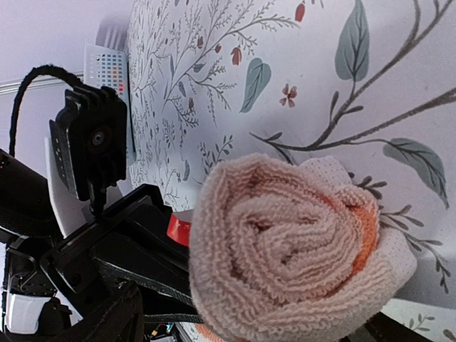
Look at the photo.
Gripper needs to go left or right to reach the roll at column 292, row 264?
right
